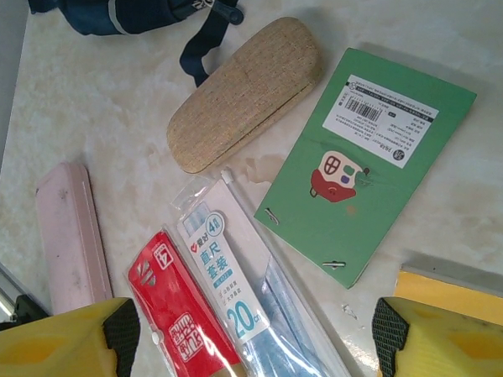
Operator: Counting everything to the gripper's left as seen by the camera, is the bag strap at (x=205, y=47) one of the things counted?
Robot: Yes.
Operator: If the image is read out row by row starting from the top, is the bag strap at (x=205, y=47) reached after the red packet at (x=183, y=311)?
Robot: No.
